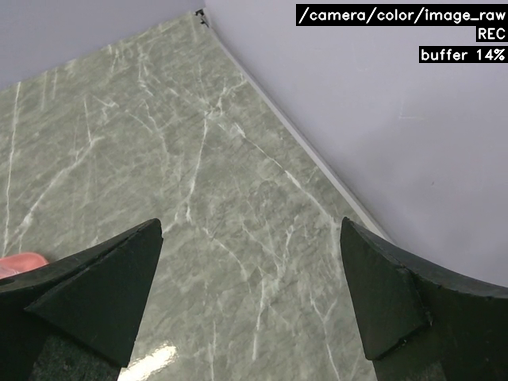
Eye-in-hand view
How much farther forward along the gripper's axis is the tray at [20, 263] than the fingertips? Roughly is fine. 3 in.
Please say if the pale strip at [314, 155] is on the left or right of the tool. Right.
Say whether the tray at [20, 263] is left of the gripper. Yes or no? Yes.
